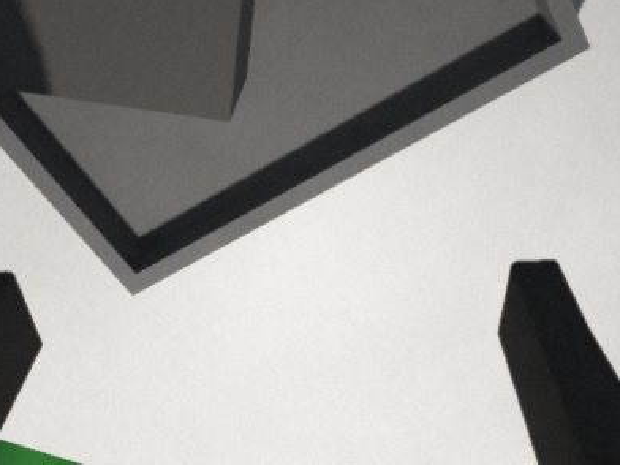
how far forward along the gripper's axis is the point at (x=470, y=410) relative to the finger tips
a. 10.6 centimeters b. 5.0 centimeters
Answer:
b
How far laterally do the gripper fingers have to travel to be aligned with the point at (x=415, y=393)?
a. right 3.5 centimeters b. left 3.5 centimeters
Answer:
a
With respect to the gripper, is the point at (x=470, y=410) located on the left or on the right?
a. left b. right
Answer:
b
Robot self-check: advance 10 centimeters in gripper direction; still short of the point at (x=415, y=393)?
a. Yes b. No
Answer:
b
